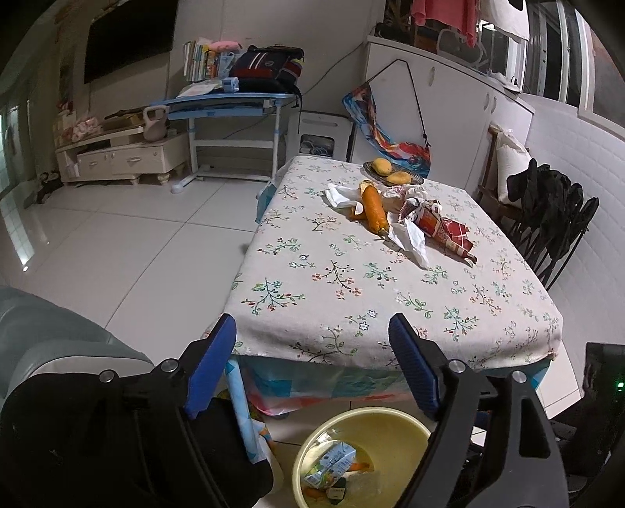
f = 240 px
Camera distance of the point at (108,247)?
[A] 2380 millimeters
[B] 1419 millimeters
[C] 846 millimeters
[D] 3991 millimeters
[C]

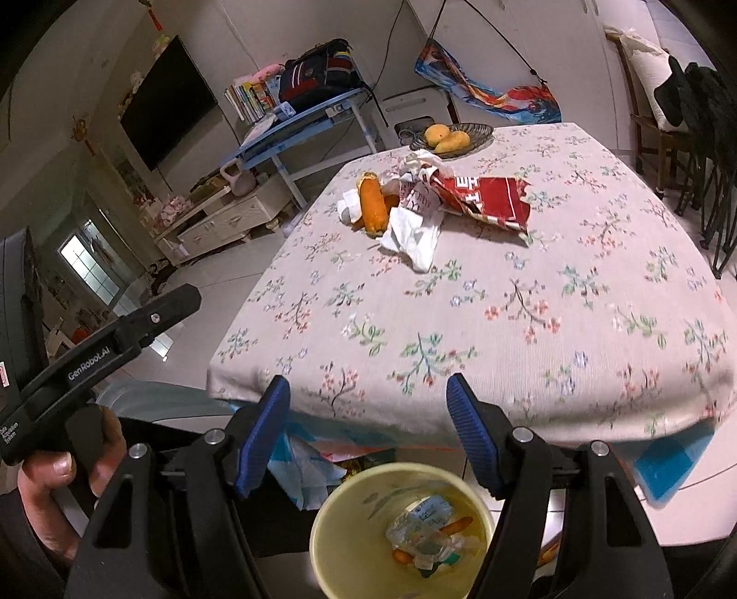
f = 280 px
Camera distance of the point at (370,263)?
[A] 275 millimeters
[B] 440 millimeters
[A]

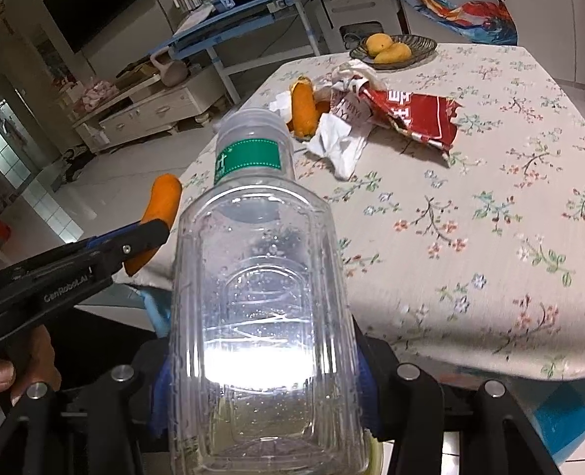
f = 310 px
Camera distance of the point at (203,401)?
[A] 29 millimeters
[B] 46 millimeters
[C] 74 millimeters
[C]

